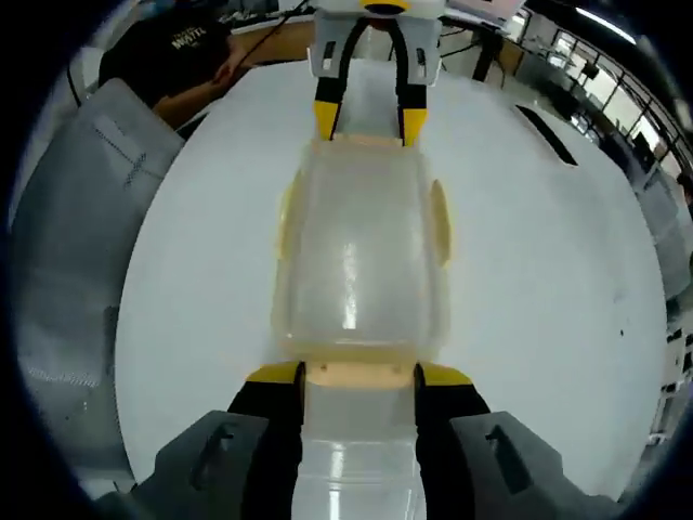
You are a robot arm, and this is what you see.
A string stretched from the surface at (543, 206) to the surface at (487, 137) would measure 11.0 centimeters.
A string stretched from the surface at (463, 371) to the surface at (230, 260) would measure 18.3 centimeters.
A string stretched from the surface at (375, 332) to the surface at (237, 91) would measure 40.1 centimeters.
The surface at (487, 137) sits 22.1 centimeters from the camera.
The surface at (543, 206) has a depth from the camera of 18.6 centimeters.
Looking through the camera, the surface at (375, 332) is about 13.1 centimeters away.
